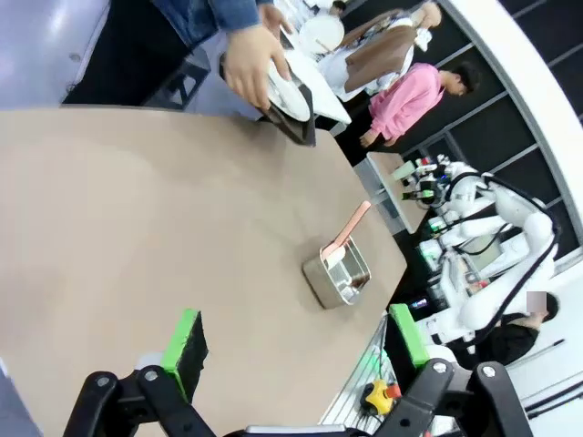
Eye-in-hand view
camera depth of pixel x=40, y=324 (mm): 253
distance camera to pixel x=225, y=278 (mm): 485
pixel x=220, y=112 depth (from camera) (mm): 2330
